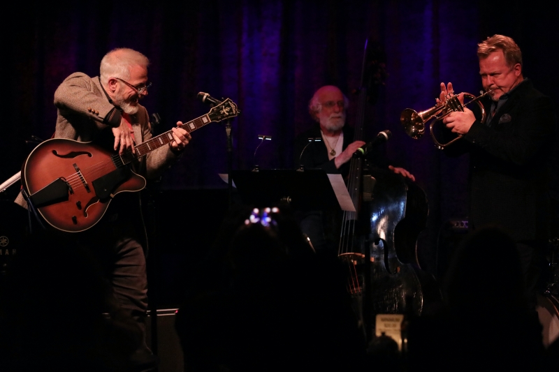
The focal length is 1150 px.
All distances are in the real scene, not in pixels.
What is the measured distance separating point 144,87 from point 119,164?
72 centimetres

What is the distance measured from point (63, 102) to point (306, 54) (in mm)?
4908

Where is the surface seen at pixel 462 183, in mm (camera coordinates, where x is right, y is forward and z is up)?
(1768, 11086, 20)

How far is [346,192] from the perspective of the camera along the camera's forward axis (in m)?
7.48

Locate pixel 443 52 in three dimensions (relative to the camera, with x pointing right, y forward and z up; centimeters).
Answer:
(160, 1119, 130)

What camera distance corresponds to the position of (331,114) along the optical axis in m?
10.4

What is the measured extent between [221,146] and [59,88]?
460 centimetres

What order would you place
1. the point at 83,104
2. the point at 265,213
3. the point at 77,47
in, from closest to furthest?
the point at 265,213
the point at 83,104
the point at 77,47

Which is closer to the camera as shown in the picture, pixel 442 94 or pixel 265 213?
pixel 265 213

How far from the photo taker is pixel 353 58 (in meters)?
11.2

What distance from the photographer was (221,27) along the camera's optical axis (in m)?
11.2

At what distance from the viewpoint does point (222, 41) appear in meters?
11.3

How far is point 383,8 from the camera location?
1118 cm

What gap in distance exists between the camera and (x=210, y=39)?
11.4 meters

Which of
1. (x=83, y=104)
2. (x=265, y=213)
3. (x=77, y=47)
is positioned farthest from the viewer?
(x=77, y=47)

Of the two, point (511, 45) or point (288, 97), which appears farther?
point (288, 97)

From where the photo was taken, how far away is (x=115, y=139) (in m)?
6.80

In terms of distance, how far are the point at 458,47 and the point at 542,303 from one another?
13.8ft

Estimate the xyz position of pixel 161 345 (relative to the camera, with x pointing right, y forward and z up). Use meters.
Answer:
(-0.77, 7.47, -1.04)

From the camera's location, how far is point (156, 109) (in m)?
11.1

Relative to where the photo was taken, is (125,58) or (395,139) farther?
(395,139)

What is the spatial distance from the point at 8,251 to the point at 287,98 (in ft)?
13.5

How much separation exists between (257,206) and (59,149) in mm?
1582
